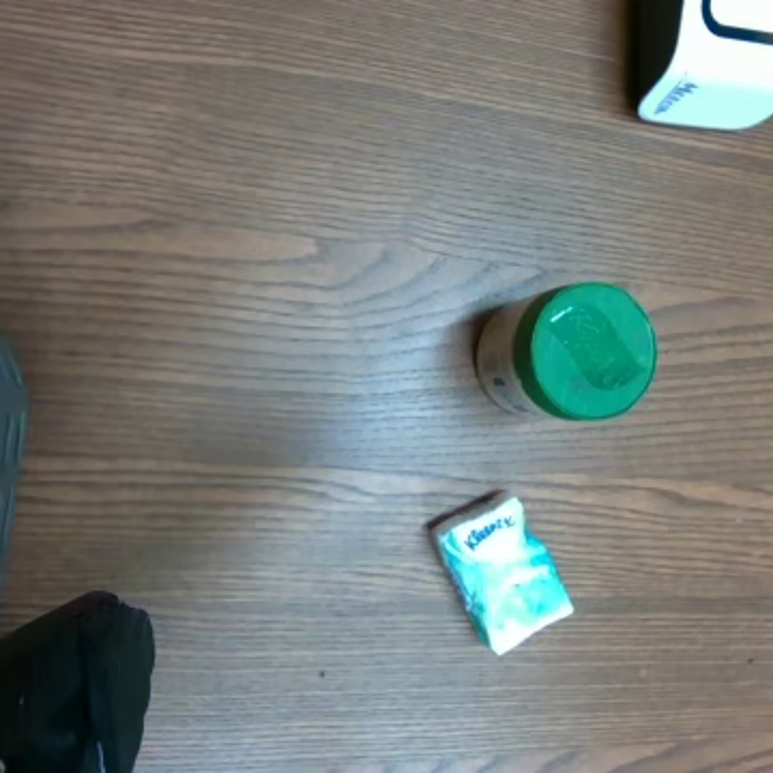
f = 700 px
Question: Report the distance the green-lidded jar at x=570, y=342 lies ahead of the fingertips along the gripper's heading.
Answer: Approximately 8.9 inches.

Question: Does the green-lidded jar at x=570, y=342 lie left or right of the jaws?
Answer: Right.

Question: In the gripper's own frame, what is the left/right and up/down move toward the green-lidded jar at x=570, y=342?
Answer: Right by 1.9 inches, down by 2.0 inches.

